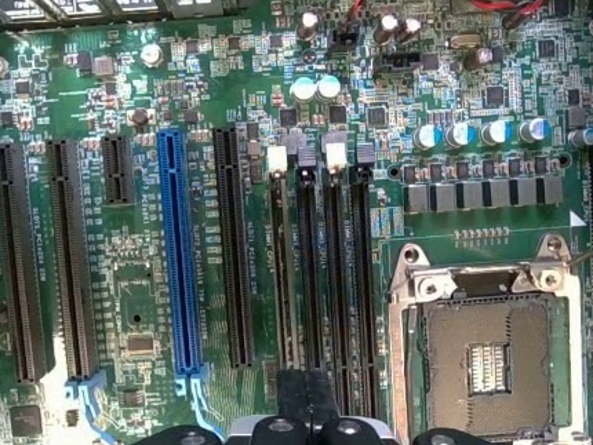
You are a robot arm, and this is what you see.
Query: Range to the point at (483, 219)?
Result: The point at (483, 219) sits about 0.216 metres away.
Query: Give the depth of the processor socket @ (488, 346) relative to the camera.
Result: Roughly 0.217 metres from the viewpoint.
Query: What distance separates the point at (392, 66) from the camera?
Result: The point at (392, 66) sits about 0.203 metres away.
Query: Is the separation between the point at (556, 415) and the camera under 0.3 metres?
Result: yep
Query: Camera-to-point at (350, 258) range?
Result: Around 0.211 metres.
